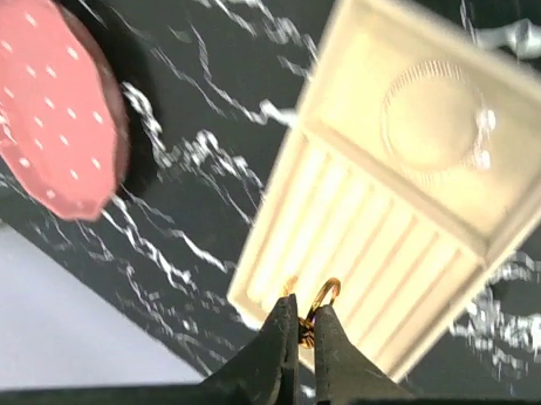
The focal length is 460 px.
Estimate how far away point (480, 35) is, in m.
0.21
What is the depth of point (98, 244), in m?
0.46
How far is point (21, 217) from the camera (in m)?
0.53
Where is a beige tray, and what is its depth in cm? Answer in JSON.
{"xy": [351, 241], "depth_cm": 28.5}
